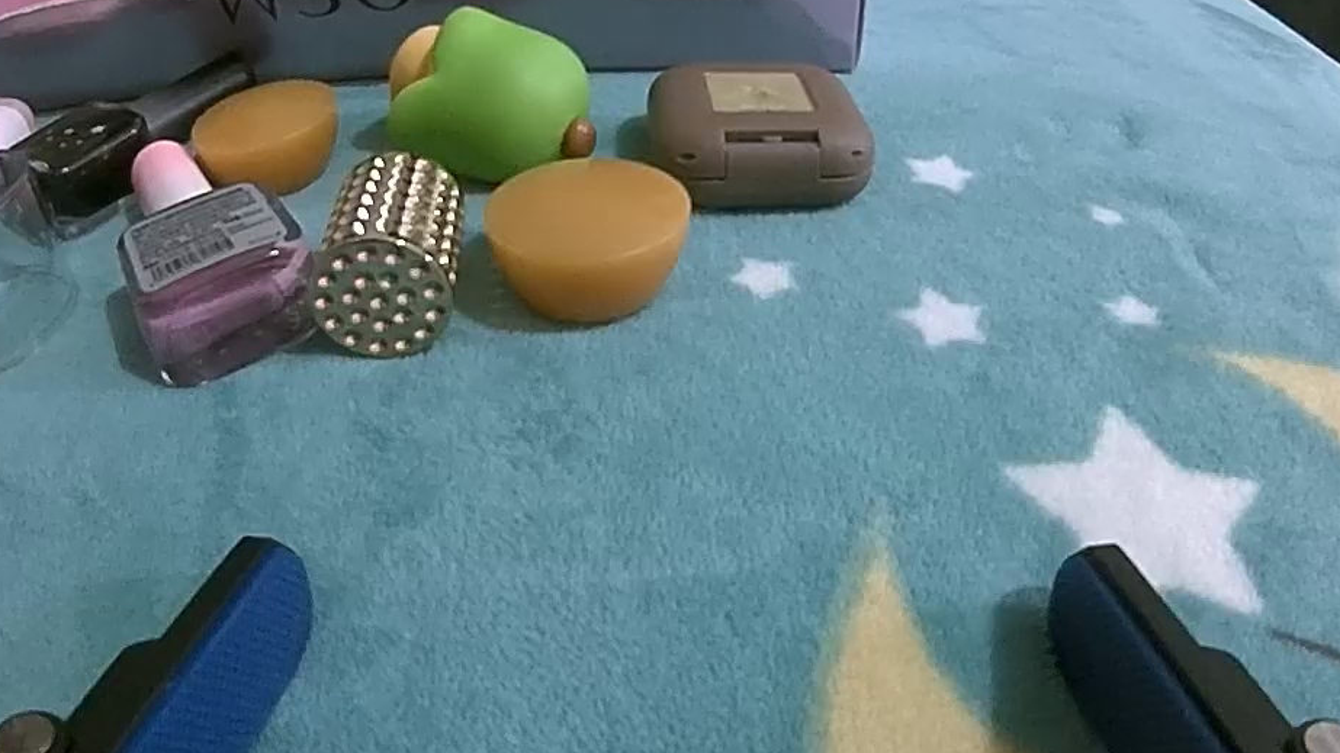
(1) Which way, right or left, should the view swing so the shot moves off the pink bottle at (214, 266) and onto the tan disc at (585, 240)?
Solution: right
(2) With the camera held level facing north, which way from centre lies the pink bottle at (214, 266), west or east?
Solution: west
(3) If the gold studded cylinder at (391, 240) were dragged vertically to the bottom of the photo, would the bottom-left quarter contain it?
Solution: yes
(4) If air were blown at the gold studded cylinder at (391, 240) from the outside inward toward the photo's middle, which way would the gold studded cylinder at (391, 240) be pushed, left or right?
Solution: right
